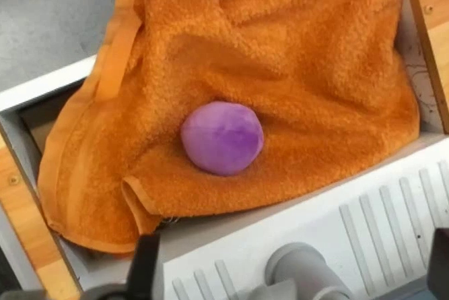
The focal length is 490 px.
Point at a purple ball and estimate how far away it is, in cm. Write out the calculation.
Pixel: (224, 137)
Opposite edges: (187, 156), (258, 120)
Apparent size = sqrt((258 - 187)**2 + (156 - 120)**2) = 80 px
Actual size ~ 6.4 cm
Distance = focal length * actual size / apparent size = 490 * 6.4 / 80 = 39.2 cm
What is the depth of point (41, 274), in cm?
36.4
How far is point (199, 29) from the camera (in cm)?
35.6
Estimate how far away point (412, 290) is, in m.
0.397
